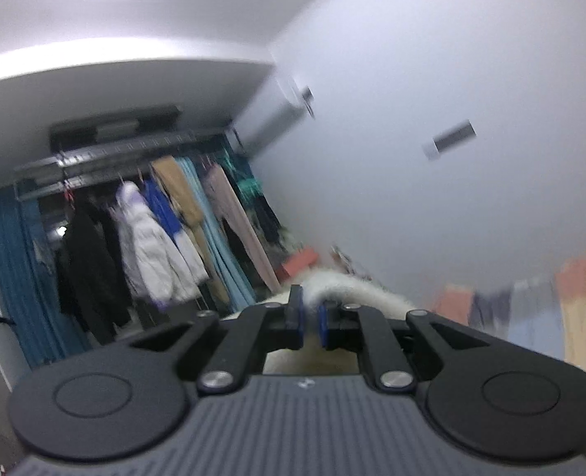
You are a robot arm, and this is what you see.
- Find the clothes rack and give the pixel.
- (76, 157)
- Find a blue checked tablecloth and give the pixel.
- I can't find the blue checked tablecloth in this picture.
